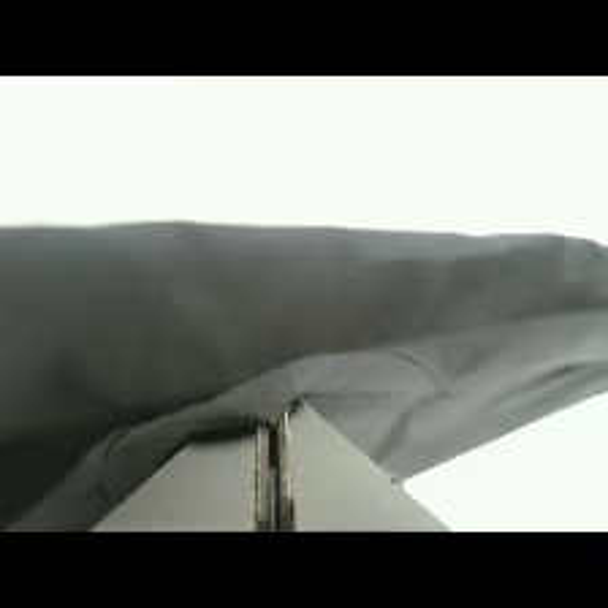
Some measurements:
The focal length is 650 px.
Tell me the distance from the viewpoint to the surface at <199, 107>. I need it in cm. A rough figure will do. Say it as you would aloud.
Twenty-one centimetres
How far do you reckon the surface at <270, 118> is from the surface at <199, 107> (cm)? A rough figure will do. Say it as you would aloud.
Three centimetres
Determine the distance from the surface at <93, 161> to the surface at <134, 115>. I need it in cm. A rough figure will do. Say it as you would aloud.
Two centimetres
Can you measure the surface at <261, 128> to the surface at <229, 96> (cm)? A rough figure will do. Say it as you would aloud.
Two centimetres
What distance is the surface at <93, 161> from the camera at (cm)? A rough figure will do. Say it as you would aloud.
Twenty centimetres
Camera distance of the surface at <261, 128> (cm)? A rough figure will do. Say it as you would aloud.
Twenty-three centimetres
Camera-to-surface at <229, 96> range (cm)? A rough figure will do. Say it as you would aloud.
Twenty-two centimetres
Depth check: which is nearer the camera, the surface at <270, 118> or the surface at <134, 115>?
The surface at <134, 115>
